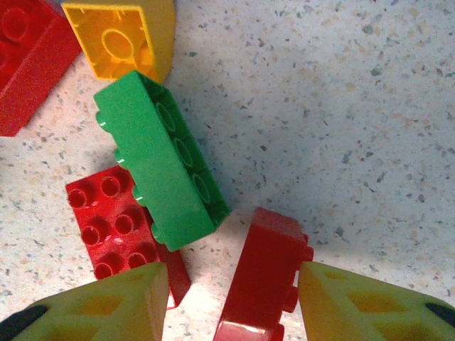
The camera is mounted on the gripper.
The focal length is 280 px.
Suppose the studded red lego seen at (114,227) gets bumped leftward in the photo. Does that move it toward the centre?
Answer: no
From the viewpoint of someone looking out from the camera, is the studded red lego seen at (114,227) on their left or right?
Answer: left
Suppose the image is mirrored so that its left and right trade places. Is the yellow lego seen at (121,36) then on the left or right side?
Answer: right
